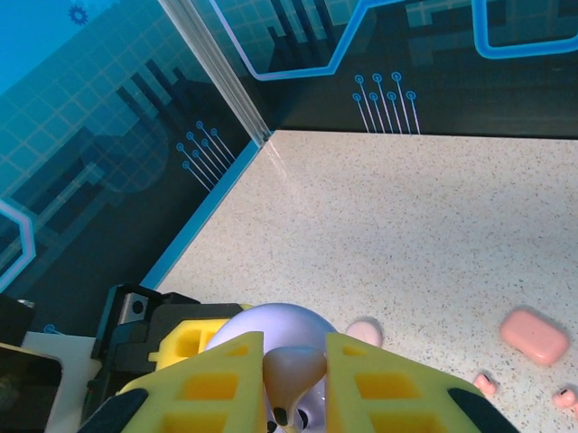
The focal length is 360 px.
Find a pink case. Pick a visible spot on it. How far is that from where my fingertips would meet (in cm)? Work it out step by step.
Where the fingertips would meet: pixel (295, 351), depth ~ 9.3 cm
Pink case: pixel (533, 336), depth ~ 37.9 cm
Ahead = object depth - fingertip depth = 37.9 - 9.3 = 28.6 cm
Right of the fingertips ~ 26.2 cm
Down from the fingertips ~ 9.1 cm
Straight-line distance = sqrt(ahead**2 + right**2 + down**2) = sqrt(28.6**2 + 26.2**2 + 9.1**2) = 39.8 cm
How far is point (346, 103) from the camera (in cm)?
72.0
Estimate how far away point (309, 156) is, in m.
0.782
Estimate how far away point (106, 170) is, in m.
0.692
